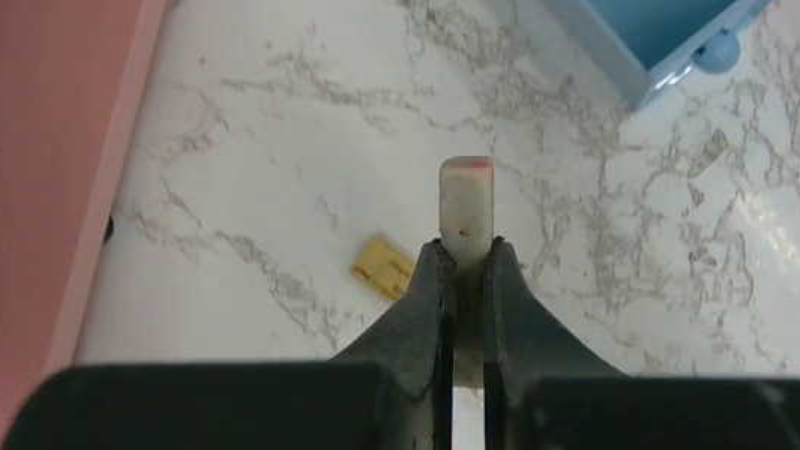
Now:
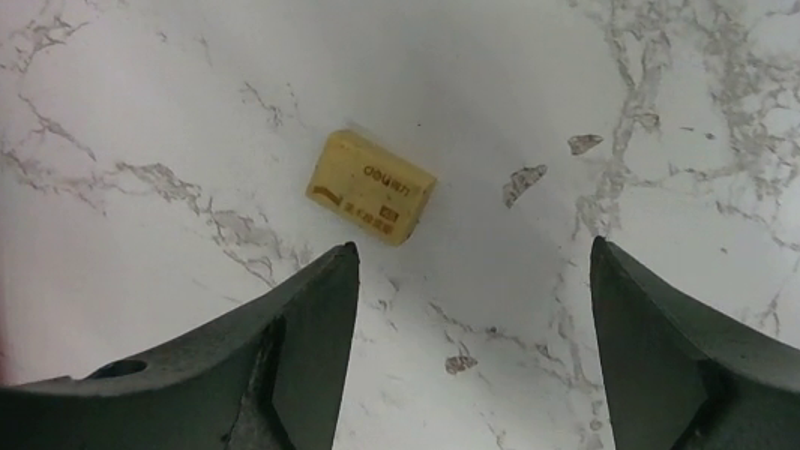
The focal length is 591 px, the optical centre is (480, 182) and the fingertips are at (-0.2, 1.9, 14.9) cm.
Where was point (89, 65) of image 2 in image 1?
[216, 167]
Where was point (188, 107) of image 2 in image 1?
[277, 205]
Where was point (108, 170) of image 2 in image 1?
[208, 235]
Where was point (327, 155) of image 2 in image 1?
[367, 249]
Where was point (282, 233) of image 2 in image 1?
[320, 294]
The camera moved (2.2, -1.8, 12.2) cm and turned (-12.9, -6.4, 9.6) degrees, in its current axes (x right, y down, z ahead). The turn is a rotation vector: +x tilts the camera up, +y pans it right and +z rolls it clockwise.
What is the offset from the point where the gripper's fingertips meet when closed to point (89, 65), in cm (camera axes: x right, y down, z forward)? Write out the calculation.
Match in image 1: (216, 167)
Lens distortion: small
Without the rotation = (216, 167) rotated by (12.9, 6.4, -9.6) degrees = (277, 74)
Shift in x = 277 - 89 = 188 px
Pixels from centre = 277 - 480 = -203 px
Depth = (focal length * move right - pixels from centre * move ahead) / shift = (591 * 2.2 - (-203) * 12.2) / 188 = (1300.2 - (-2476.6)) / 188 = 3776.8 / 188 = 20.1 cm
Right of the camera ~ -13.5 cm
Down from the camera ~ -4.0 cm
Offset = (right, down, depth) - fingertips = (-13.5, -4.0, 20.1) - (-0.2, 1.9, 14.9) = (-13.3, -5.9, 5.2) cm
Is that point where the fingertips would close? no
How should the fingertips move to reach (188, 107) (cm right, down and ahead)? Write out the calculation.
Match in image 1: (277, 205)
Lens distortion: small
Without the rotation = (277, 205) rotated by (12.9, 6.4, -9.6) degrees = (342, 100)
Shift in x = 342 - 188 = 154 px
Pixels from centre = 342 - 480 = -138 px
Depth = (focal length * move right - pixels from centre * move ahead) / shift = (591 * 2.2 - (-138) * 12.2) / 154 = (1300.2 - (-1683.6)) / 154 = 2983.8 / 154 = 19.4 cm
Right of the camera = (x - centre x) * depth / focal length = (188 - 480) * 19.4 / 591 = -9.6 cm
Down from the camera = (y - centre y) * depth / focal length = (107 - 182) * 19.4 / 591 = -2.5 cm
Offset = (right, down, depth) - fingertips = (-9.6, -2.5, 19.4) - (-0.2, 1.9, 14.9) = (-9.4, -4.4, 4.5) cm
Is that point where the fingertips would close? no
